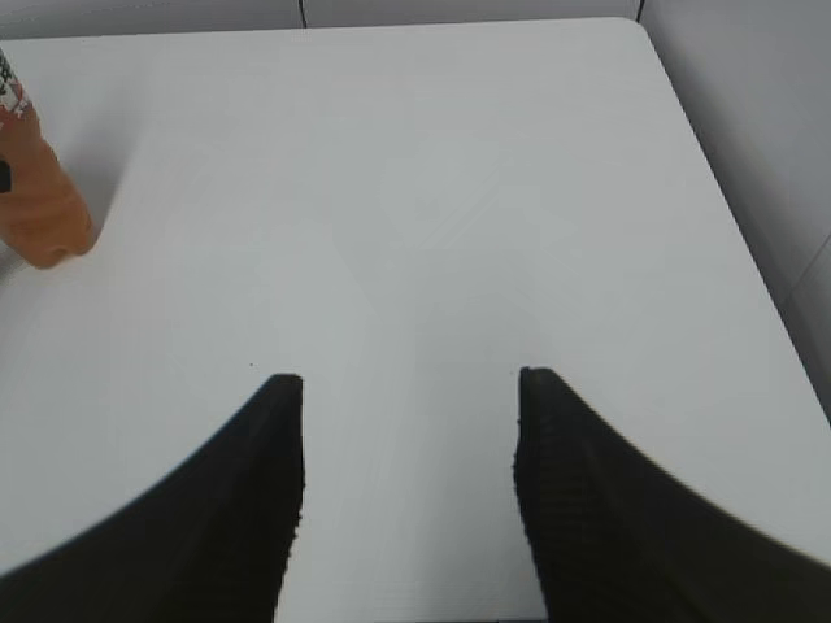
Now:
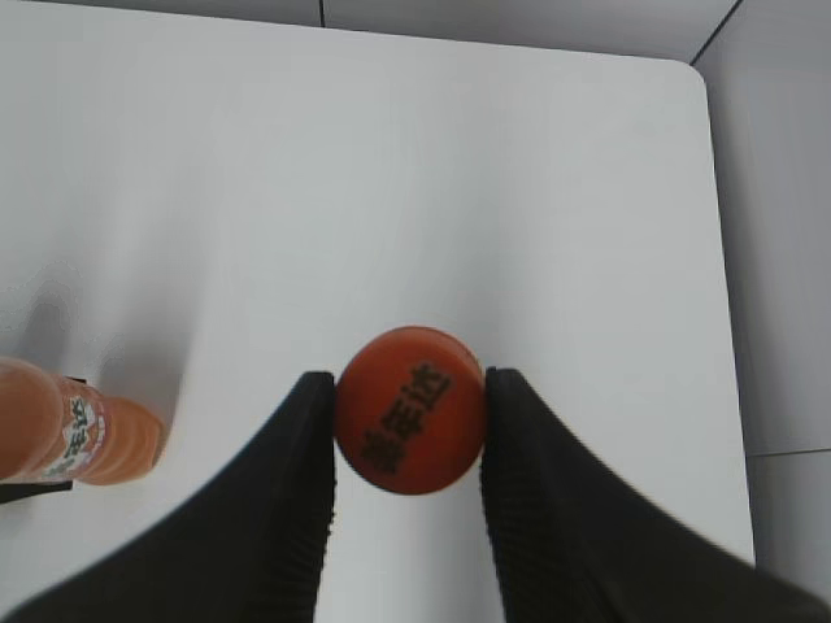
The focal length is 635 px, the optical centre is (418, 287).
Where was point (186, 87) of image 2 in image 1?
[186, 67]
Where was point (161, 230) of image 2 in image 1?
[161, 155]
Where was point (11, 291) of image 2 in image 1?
hidden
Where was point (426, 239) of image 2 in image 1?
[404, 140]
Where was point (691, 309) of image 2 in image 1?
[663, 163]
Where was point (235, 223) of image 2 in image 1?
[229, 145]
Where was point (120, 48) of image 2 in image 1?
[131, 50]
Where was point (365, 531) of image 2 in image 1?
[368, 360]
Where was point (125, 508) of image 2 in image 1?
[117, 361]
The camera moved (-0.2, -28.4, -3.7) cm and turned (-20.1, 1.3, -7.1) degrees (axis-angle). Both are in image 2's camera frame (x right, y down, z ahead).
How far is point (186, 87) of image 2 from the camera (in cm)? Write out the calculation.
Match in image 1: (186, 67)
Lens distortion: small
With the camera's turn undone = (186, 67) rotated by (20.1, -1.3, 7.1) degrees = (166, -273)
Disparity in y = -273 - 87 = -360 px
Pixels from centre = -273 - 287 = -560 px
Depth = (focal length · move down - pixels from centre · move ahead) / disparity = (635 · (-28.4) - (-560) · (-3.7)) / (-360) = (-18034 - 2072) / (-360) = -20106 / (-360) = 55.9 cm
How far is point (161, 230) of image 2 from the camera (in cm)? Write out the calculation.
Match in image 1: (161, 155)
Lens distortion: small
With the camera's turn undone = (161, 155) rotated by (20.1, -1.3, 7.1) degrees = (137, -150)
Disparity in y = -150 - 230 = -380 px
Pixels from centre = -150 - 287 = -437 px
Depth = (focal length · move down - pixels from centre · move ahead) / disparity = (635 · (-28.4) - (-437) · (-3.7)) / (-380) = (-18034 - 1616.9) / (-380) = -19650.9 / (-380) = 51.7 cm
